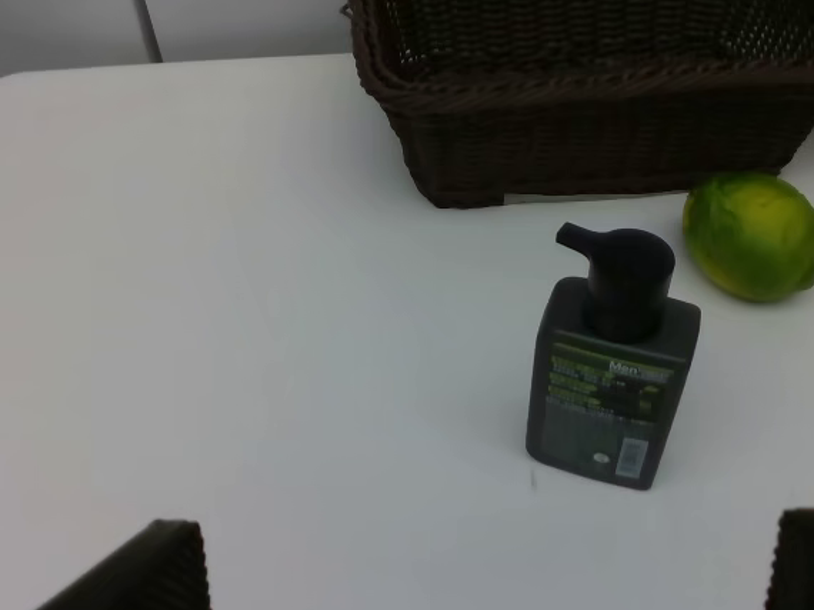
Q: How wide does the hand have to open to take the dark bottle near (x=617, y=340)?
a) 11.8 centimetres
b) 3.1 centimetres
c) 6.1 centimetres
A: c) 6.1 centimetres
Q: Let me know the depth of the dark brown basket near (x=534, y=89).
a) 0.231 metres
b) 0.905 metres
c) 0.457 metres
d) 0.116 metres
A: c) 0.457 metres
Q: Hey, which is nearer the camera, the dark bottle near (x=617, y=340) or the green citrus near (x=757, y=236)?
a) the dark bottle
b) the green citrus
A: a) the dark bottle
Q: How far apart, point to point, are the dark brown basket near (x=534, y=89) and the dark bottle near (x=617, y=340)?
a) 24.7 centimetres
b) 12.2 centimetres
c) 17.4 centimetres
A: c) 17.4 centimetres
